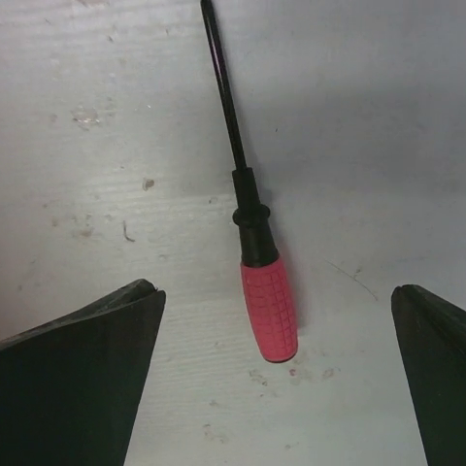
In the direction the gripper is pointing, how far off is the screwdriver? In centimetres, please. No need to be exact. Return JSON.
Answer:
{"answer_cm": 2}
